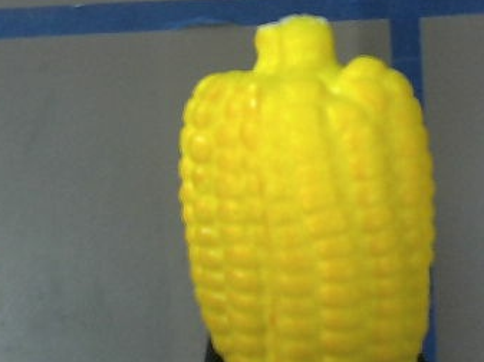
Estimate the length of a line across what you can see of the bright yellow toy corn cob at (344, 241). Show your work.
Real size ≈ 4.8 cm
Opposite edges: (187, 241), (431, 241)
Size in the image = 431 - 187 = 244 px
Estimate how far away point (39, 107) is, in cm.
22.1
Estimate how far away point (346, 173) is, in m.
0.121
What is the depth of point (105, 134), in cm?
22.2
